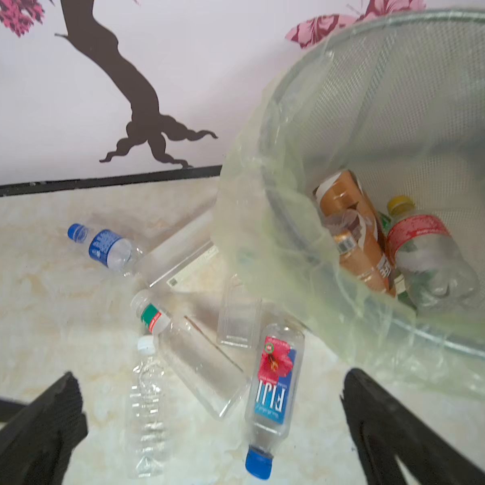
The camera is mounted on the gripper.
1. Suppose the blue cap at [258, 460] leans over sideways onto the bottle at [441, 280]. Which side of the blue cap at [258, 460] should be propped, left or right, camera's view?
right
2. Placing cropped thumbnails of the blue cap at [258, 460] and the bottle at [441, 280] side by side in their original left-to-right order, which would be at the left end, the blue cap at [258, 460] or the bottle at [441, 280]?
the blue cap
